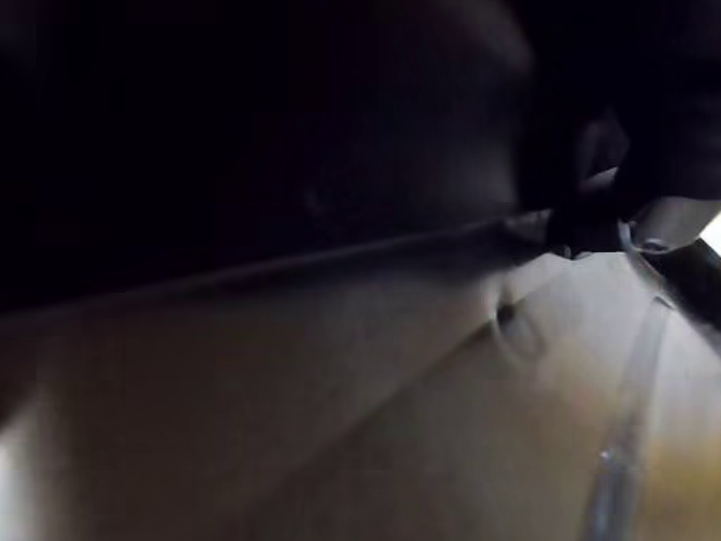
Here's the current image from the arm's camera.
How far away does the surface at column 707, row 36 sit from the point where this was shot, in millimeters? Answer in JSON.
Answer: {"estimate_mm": 78}
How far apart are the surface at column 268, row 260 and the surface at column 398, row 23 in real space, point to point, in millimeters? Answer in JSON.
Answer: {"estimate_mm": 57}
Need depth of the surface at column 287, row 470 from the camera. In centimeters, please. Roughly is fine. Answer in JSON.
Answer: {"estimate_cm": 8}
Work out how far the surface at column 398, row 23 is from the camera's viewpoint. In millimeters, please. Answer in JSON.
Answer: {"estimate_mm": 95}
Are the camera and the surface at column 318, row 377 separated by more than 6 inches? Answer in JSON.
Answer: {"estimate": false}
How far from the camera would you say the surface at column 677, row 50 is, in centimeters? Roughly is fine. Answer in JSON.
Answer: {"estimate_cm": 8}
